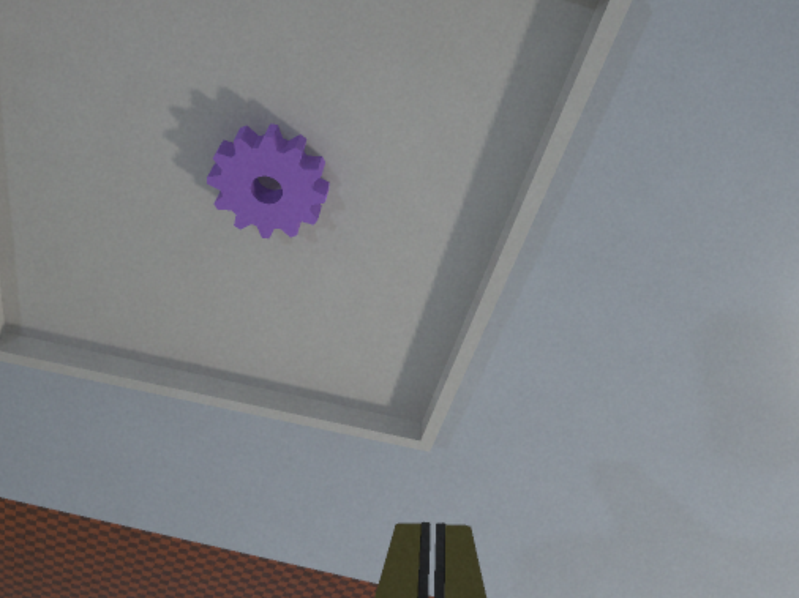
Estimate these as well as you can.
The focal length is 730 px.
**Question:** In order to align with the tray near (209, 41), should the arm translate left or right?
**Answer:** Left

**Question:** Does the ray from the fingers go within 4 centimeters of the gear near (275, 164)? Yes or no?
**Answer:** No

**Question:** In this picture, how far from the camera is the gear near (275, 164)?
**Answer:** About 19.3 centimeters

